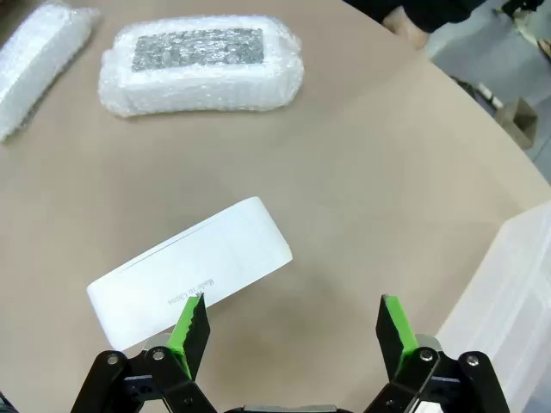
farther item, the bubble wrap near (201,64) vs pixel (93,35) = pixel (93,35)
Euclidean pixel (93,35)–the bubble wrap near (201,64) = 18.3 centimetres
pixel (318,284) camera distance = 25.3 centimetres
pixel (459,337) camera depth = 21.2 centimetres
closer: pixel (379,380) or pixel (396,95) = pixel (379,380)
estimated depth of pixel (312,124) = 27.7 centimetres
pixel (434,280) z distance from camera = 26.3 centimetres
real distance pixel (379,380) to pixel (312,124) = 24.2 centimetres
